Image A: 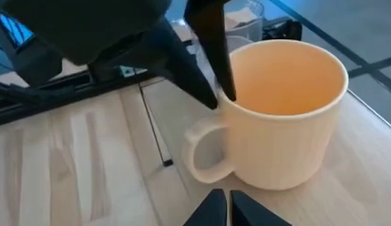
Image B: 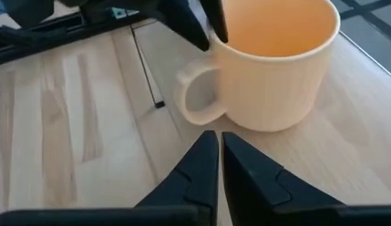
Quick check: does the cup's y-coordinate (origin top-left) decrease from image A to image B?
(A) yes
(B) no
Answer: A
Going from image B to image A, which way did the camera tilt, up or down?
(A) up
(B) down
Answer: A
